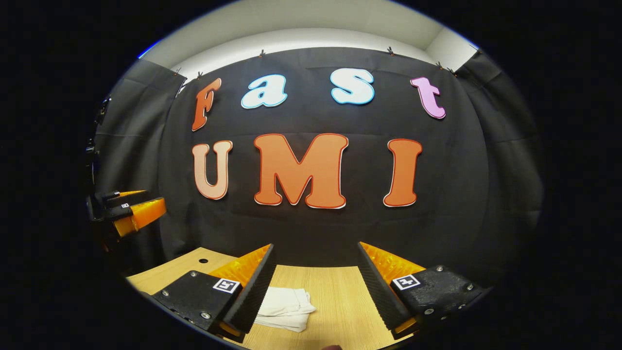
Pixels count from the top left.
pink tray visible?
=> Nope.
